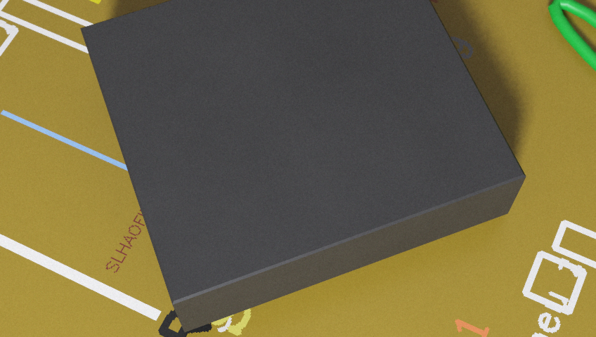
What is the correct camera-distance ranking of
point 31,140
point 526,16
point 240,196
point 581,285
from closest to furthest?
point 240,196 → point 581,285 → point 31,140 → point 526,16

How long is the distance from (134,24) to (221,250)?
9.7 cm

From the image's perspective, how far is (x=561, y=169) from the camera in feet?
1.163

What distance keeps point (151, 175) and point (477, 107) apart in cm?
11.8

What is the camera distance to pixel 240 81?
0.334 meters

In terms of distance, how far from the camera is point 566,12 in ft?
1.268

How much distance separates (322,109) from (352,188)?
3.3 cm

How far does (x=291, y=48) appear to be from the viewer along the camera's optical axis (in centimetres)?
34.0

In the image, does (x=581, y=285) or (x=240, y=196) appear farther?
(x=581, y=285)

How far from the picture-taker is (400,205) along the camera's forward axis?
31.2cm

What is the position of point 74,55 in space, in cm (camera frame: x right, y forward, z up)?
(-9.3, 38.0, 4.7)

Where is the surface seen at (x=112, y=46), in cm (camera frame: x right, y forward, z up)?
(-6.9, 34.1, 4.5)

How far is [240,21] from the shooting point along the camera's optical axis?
13.59 inches

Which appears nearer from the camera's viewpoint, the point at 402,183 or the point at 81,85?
the point at 402,183

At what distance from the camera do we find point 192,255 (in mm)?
304

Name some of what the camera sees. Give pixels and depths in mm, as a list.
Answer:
- box (294, 140): 323 mm

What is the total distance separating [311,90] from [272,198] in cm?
4.5

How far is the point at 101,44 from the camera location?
34.1 cm
